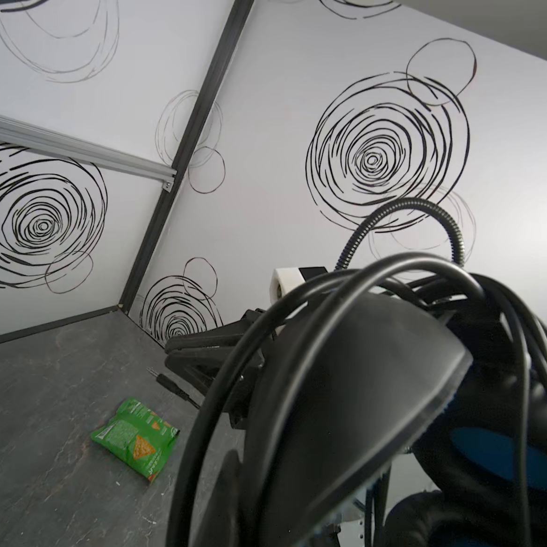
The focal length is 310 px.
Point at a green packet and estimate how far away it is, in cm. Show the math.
Location: (138, 436)
Endpoints: (112, 418), (168, 458)
Size in the image = sqrt((168 - 112)^2 + (458 - 418)^2) = 69 px
Actual size: about 13.0 cm
Distance = focal length * actual size / size in the image = 310 * 13.0 / 69 = 58.4 cm
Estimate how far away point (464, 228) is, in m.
0.63
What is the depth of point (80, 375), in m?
0.70
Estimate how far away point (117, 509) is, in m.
0.52
